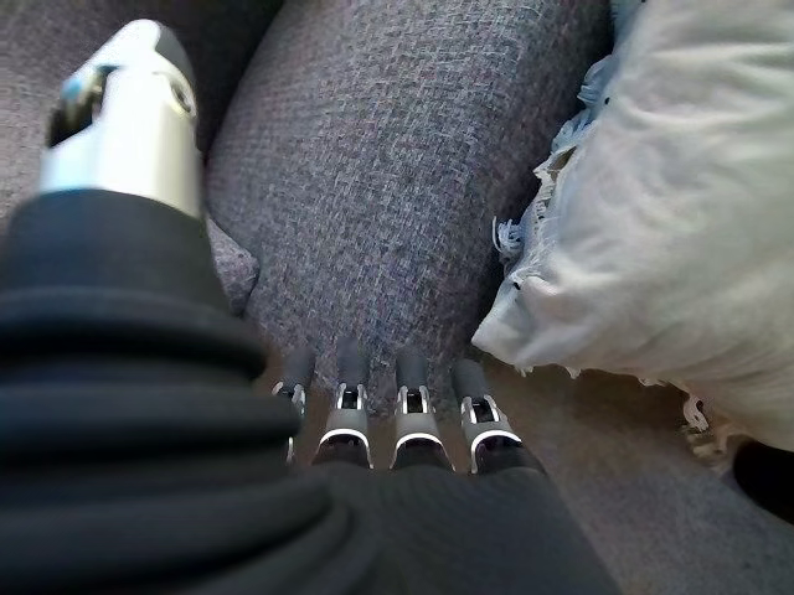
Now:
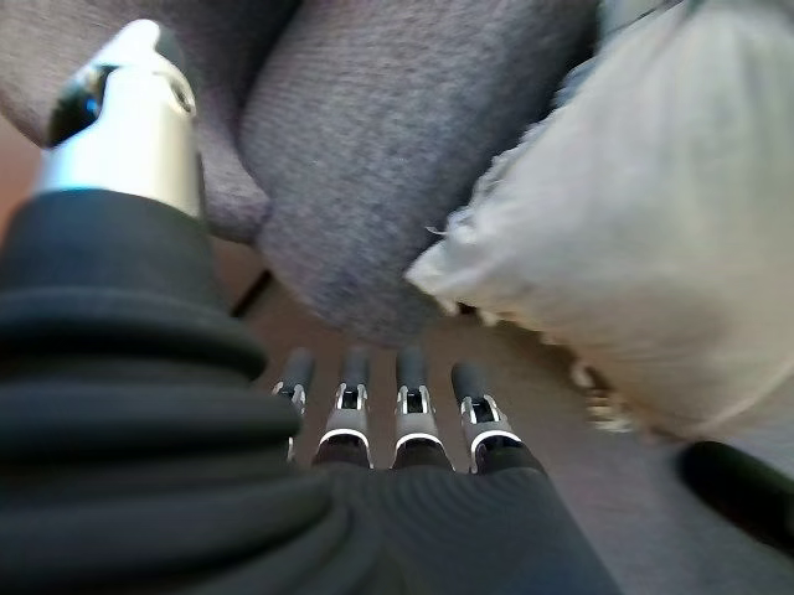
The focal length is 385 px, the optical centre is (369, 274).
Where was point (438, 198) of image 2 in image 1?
[477, 228]
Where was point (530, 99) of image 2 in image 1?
[556, 98]
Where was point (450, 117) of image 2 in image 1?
[476, 127]
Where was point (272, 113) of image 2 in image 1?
[243, 164]
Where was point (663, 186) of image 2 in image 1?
[774, 169]
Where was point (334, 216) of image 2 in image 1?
[345, 268]
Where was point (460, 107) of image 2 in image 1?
[486, 114]
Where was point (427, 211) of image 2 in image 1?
[466, 245]
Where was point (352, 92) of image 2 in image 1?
[340, 122]
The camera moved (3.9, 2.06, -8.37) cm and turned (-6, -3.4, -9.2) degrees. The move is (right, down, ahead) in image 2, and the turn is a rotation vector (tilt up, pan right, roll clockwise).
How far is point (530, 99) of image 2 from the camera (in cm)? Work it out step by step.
In image 1: (556, 98)
Lens distortion: small
With the camera's turn undone = (556, 98) rotated by (6, 3.4, 9.2) degrees = (628, 77)
Shift in x = 628 - 530 = 98 px
Pixels from centre = 628 - 369 = 259 px
Depth = (focal length * move right - pixels from centre * move ahead) / shift = (385 * 3.9 - 259 * (-8.37)) / 98 = (1501.5 - (-2167.83)) / 98 = 3669.33 / 98 = 37.4 cm
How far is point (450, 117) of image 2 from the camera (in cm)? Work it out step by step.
In image 1: (476, 127)
Lens distortion: small
With the camera's turn undone = (476, 127) rotated by (6, 3.4, 9.2) degrees = (534, 98)
Shift in x = 534 - 450 = 84 px
Pixels from centre = 534 - 369 = 165 px
Depth = (focal length * move right - pixels from centre * move ahead) / shift = (385 * 3.9 - 165 * (-8.37)) / 84 = (1501.5 - (-1381.05)) / 84 = 2882.55 / 84 = 34.3 cm
